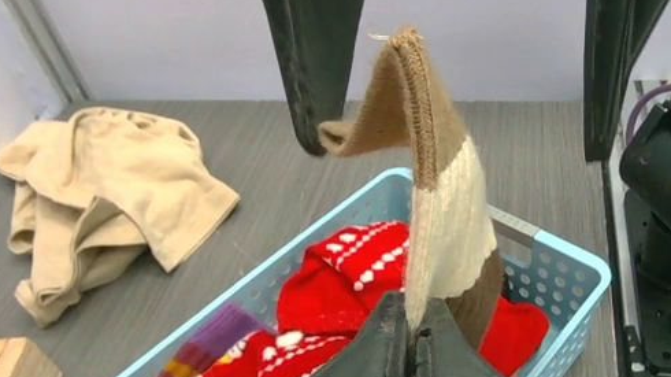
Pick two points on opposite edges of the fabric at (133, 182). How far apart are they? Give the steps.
Physical size ≈ 21.0 cm
Edges: (9, 238), (201, 152)
Apparent size = sqrt((201 - 9)^2 + (238 - 152)^2) = 210 px
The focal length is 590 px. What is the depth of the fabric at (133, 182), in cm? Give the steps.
Distance from the camera = focal length * physical size / apparent size = 590 * 21.0 / 210 = 59.0 cm
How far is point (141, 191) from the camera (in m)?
0.57
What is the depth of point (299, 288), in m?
0.41
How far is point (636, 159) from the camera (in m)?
0.42
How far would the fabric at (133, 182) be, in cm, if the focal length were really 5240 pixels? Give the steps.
Distance from the camera = focal length * physical size / apparent size = 5240 * 21.0 / 210 = 524.0 cm
